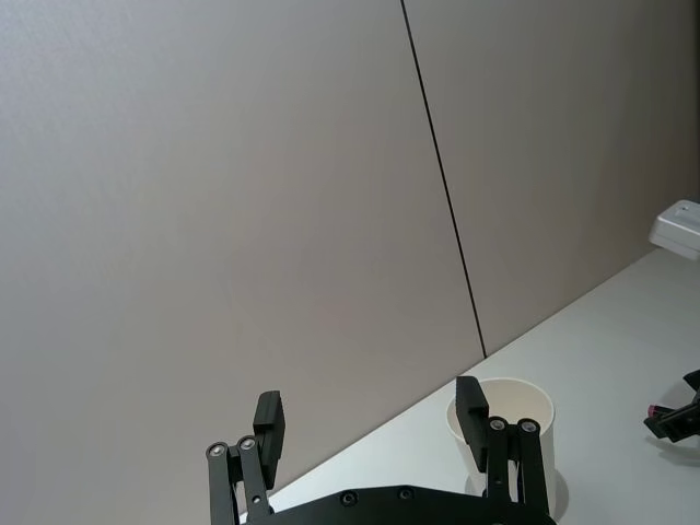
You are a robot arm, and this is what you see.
**Question:** camera to the surface at (33, 193) distance pls
(in centimeters) Digits only.
**Answer:** 34.9

**Question:** Give the depth of the surface at (291, 195) relative to the camera. (in centimeters) Digits only.
**Answer:** 45.9

**Question:** Compared with the surface at (413, 243), is the pen holder seen at (516, 399) farther from the camera?
**Answer:** Nope

**Question:** Compared with the surface at (364, 312), is the surface at (525, 469) closer to the camera?
**Answer:** Yep

**Question:** The surface at (667, 164) or the surface at (331, 117): which one is nearer the camera?
**Answer:** surface at (331, 117)

